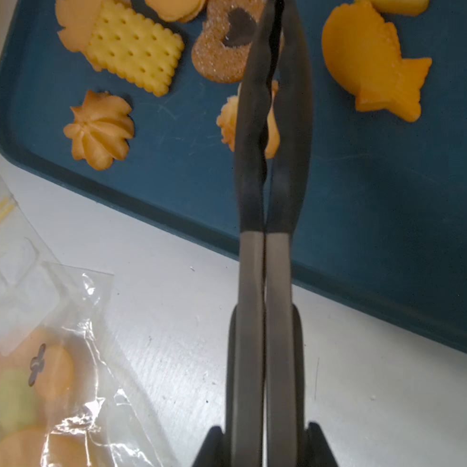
Query: Would moving the gripper right in the camera's view bring it closer to the orange fish cookie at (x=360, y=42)?
Result: yes
Query: Suppose you stand behind the camera facing the same way. Which shoulder, right or left, is the orange fish cookie closer to?
Result: right
